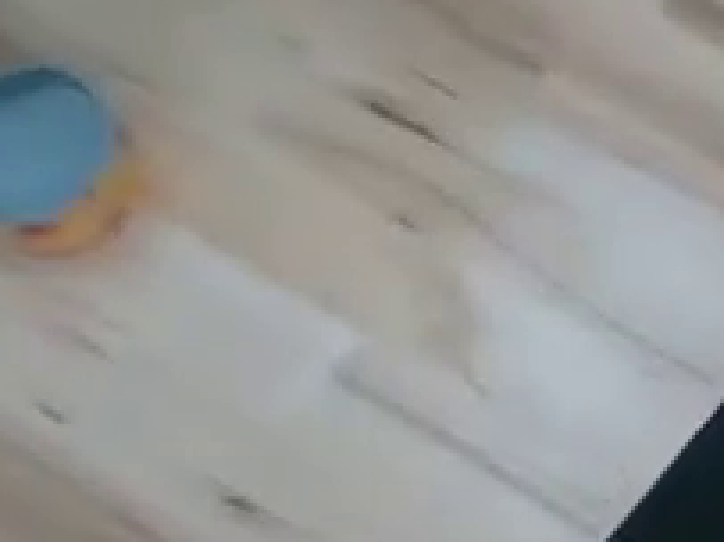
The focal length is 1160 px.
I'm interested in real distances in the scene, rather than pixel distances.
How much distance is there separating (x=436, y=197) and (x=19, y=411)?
0.551ft

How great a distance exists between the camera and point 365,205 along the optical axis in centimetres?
46.8

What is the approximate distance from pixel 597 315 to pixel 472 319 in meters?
0.047

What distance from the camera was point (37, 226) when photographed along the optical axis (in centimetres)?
46.1

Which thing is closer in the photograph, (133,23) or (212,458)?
(212,458)

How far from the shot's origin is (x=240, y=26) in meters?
0.505

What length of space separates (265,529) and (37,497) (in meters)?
0.081

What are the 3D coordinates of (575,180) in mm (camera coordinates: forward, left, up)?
(456, -84, 36)

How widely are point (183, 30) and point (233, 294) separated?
0.118 meters

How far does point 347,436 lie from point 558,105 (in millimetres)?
154

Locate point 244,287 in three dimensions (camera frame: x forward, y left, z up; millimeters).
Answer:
(465, 41, -6)

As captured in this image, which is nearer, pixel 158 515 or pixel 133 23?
pixel 158 515

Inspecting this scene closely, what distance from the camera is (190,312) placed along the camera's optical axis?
1.527 ft

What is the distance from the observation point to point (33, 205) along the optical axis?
1.500ft

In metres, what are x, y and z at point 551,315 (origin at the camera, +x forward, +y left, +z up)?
(0.439, -0.072, -0.017)

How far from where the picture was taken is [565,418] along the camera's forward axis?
42.5 cm

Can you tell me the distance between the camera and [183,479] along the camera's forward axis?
0.444 metres

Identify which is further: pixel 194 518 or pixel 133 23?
pixel 133 23

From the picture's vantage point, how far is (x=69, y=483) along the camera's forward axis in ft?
1.479

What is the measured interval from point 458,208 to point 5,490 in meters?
0.188

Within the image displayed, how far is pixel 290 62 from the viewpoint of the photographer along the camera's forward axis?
1.624 ft
